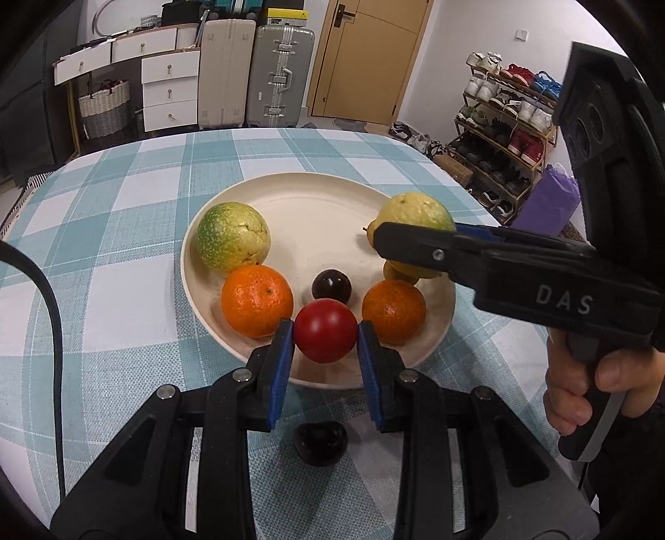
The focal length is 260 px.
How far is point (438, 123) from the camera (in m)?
2.244
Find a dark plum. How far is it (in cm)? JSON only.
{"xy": [331, 285], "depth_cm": 18.1}
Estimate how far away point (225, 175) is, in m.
0.300
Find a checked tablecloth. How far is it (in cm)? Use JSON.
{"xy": [125, 233], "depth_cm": 20.2}
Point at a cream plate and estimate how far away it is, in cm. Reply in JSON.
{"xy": [316, 200], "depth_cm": 27.8}
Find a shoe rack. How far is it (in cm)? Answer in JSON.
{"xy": [507, 125], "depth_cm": 134.1}
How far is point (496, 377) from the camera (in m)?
0.181
